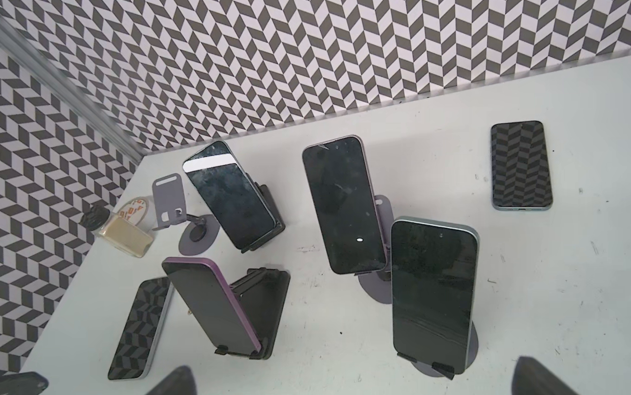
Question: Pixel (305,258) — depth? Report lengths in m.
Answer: 0.468 meters

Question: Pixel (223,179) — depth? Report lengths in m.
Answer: 0.460 meters

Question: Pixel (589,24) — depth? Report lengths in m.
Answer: 0.462 meters

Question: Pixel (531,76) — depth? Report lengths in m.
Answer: 0.538 meters

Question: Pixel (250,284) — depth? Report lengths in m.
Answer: 0.439 meters

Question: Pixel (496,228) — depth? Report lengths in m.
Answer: 0.390 meters

